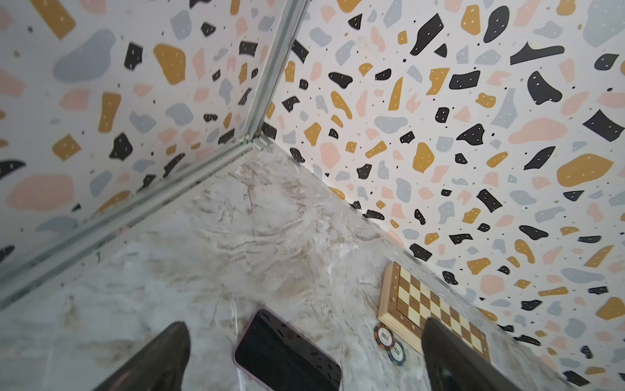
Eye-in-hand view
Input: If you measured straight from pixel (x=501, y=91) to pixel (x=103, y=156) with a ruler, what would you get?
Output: 61.8 cm
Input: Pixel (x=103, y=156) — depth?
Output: 29.8 cm
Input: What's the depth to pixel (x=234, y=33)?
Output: 37.8 cm
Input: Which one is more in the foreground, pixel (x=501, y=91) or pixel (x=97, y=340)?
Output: Pixel (x=97, y=340)
